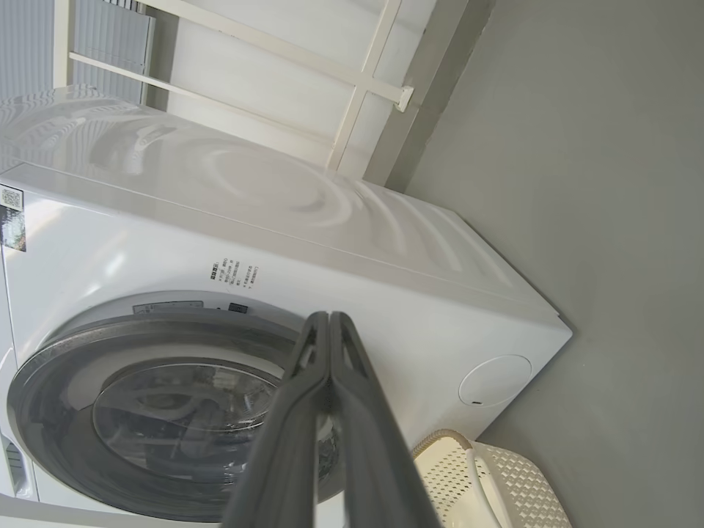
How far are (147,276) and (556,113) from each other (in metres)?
0.700

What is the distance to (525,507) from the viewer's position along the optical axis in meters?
0.376

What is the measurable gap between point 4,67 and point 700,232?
137.6cm

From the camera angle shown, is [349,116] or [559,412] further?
[349,116]

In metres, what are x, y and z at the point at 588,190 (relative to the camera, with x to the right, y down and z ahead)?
(0.350, -0.109, 0.555)

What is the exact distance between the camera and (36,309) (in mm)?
308

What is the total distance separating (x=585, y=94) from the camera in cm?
59.9

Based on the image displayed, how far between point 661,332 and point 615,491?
0.190 meters

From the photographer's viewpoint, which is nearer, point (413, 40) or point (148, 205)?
point (148, 205)

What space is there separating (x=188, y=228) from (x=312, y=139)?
0.828m

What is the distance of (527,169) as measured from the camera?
685mm

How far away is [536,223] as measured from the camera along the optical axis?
634mm

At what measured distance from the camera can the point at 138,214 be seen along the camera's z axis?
296mm

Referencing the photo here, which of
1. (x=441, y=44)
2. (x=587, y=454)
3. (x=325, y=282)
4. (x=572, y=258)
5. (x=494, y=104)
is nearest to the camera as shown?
(x=325, y=282)

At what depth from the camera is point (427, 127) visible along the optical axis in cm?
103.1

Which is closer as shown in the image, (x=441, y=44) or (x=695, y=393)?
(x=695, y=393)

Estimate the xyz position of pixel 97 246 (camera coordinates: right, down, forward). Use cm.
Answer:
(-22.6, -1.5, 29.3)

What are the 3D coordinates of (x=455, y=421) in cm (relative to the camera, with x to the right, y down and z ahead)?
(15.5, 23.9, 55.1)

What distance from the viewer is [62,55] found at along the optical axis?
682 mm

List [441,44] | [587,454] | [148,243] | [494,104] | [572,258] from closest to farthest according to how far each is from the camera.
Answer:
[148,243] < [587,454] < [572,258] < [494,104] < [441,44]

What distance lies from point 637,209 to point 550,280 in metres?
0.150

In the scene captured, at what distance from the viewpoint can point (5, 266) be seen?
0.921ft

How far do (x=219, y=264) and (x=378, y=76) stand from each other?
0.933 m
